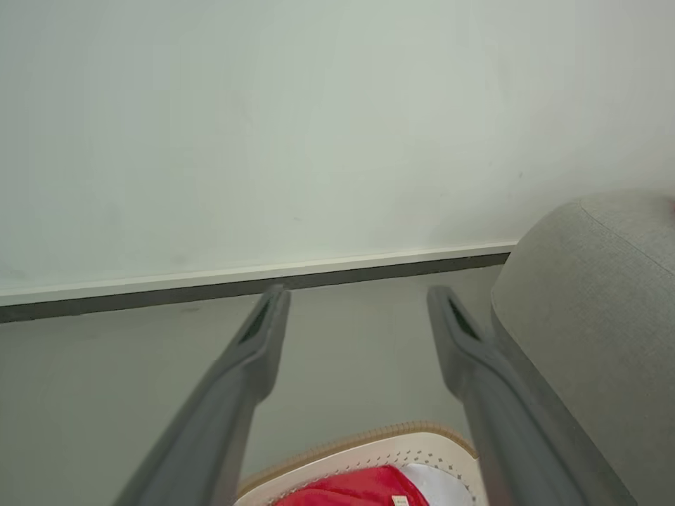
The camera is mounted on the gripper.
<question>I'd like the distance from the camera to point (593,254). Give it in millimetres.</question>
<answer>about 420mm</answer>
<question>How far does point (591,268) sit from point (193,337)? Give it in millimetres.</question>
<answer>about 635mm</answer>
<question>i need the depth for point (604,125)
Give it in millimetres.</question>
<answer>about 683mm</answer>
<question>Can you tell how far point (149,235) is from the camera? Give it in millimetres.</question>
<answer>about 587mm</answer>
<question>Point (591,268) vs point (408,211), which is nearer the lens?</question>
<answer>point (591,268)</answer>
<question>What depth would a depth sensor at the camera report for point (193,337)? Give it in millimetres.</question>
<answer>about 628mm</answer>
